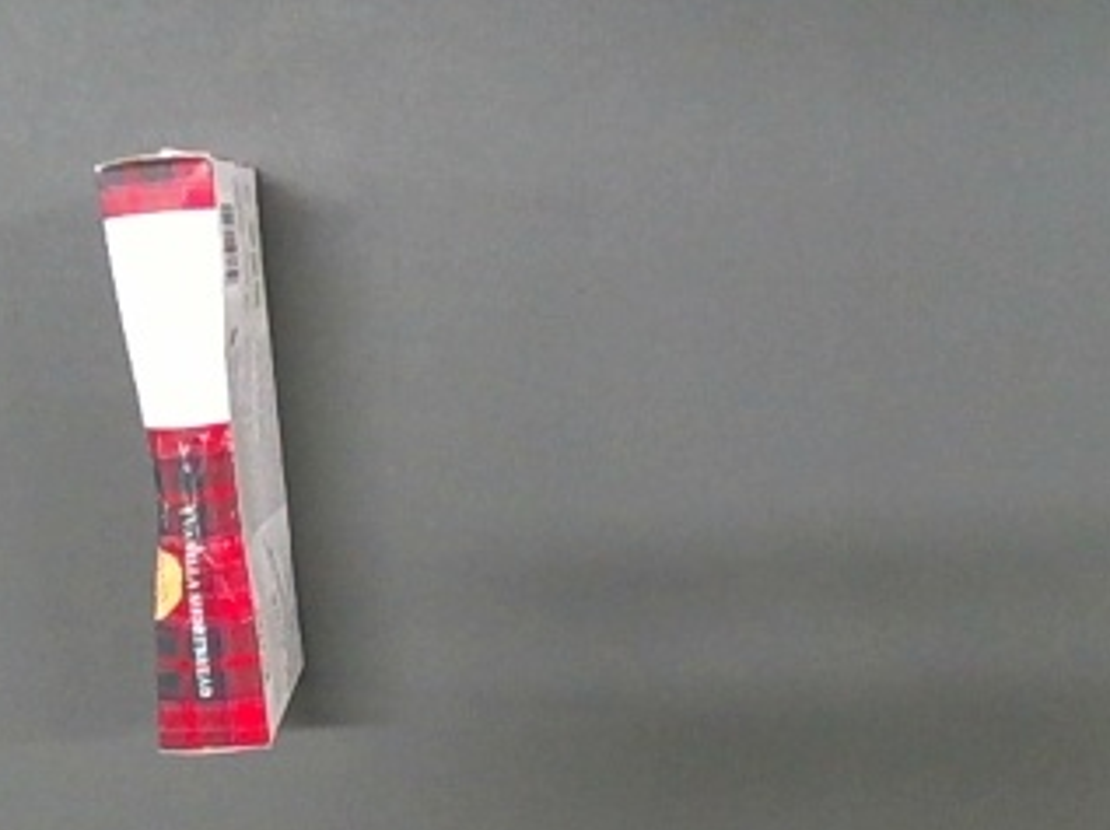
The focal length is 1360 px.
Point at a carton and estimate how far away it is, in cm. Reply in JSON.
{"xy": [201, 464], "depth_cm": 47.0}
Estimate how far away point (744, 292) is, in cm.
52.6
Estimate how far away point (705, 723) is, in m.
0.559
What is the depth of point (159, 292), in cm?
44.4
